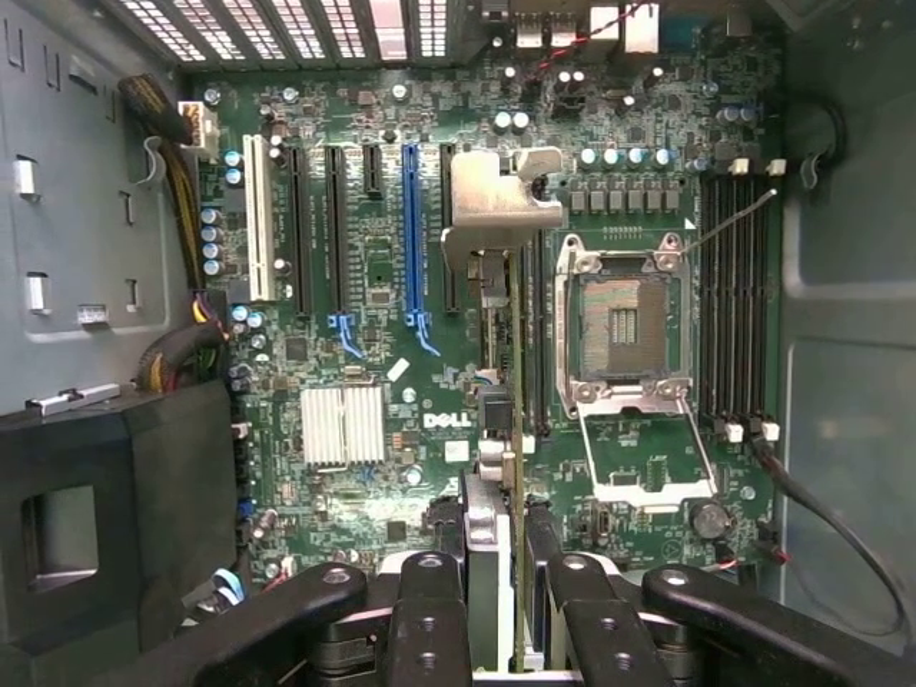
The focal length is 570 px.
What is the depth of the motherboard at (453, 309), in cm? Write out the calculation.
Actual span ≈ 30.3 cm
Edge pixels: (231, 318), (777, 296)
Span in the image = √((777 - 231)² + (318 - 296)²) = 546 px
Depth = focal length × actual span / span in the image = 570 × 30.3 / 546 = 31.6 cm
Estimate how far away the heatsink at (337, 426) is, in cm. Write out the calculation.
Actual span ≈ 4.4 cm
Edge pixels: (302, 429), (382, 424)
Span in the image = √((382 - 302)² + (429 - 424)²) = 80 px
Depth = focal length × actual span / span in the image = 570 × 4.4 / 80 = 31.4 cm
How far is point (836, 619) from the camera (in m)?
0.276
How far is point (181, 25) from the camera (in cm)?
25.0
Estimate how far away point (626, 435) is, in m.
0.321
